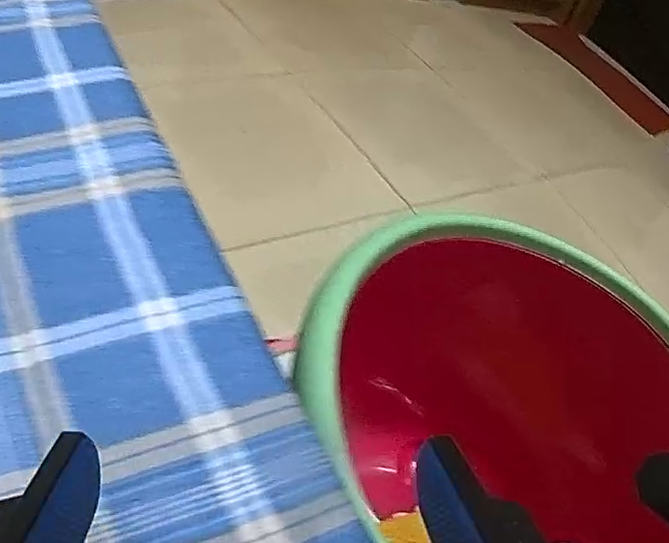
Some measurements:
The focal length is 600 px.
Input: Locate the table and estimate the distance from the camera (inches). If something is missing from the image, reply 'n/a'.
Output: (x=2, y=250), 7.6 inches
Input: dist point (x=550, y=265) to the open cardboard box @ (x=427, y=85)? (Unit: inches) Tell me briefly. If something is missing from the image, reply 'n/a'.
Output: n/a
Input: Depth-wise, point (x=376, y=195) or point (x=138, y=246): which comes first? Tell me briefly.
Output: In the comparison between point (x=376, y=195) and point (x=138, y=246), the closer to the camera is point (x=138, y=246).
